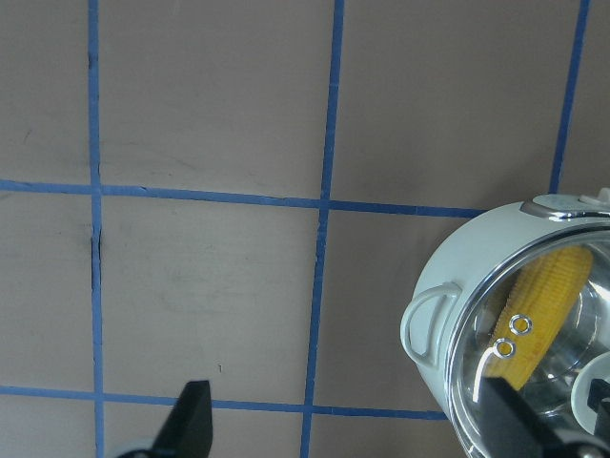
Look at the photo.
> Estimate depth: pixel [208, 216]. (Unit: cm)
46.8 centimetres
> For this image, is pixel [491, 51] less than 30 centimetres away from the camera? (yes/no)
No
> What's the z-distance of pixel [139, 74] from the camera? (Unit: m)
0.442 metres
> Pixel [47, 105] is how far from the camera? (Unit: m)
0.446 metres
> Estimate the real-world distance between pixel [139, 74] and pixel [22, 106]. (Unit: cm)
12.5 centimetres
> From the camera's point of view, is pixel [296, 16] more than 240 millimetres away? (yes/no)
Yes
